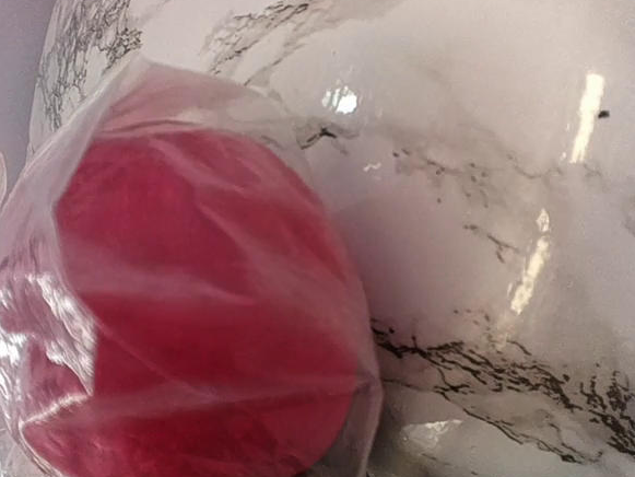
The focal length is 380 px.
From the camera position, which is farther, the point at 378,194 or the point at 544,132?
the point at 378,194

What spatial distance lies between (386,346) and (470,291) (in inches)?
0.98

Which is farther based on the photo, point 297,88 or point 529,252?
point 297,88

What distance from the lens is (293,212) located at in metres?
0.070

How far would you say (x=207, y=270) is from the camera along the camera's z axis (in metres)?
0.059

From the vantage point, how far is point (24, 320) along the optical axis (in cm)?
5.4

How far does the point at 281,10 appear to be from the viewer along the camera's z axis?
10.4cm

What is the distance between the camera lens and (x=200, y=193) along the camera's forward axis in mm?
63

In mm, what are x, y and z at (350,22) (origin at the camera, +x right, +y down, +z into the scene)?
(9, -57, 88)

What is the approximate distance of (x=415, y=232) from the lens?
8.0cm

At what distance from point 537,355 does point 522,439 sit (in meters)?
0.020

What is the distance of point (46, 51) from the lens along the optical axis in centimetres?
44.6

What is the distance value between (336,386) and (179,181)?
0.047m

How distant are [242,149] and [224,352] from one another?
0.126 feet

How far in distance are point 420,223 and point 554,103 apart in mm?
38

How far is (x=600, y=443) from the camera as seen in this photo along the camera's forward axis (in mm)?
53

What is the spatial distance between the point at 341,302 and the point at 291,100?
61 millimetres

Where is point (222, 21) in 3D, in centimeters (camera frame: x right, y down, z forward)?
(-3.6, -8.2, 12.4)

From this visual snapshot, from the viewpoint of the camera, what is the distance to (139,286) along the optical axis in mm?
55

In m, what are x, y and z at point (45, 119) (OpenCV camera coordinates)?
(-0.358, -0.158, 0.391)

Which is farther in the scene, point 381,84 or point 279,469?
point 381,84
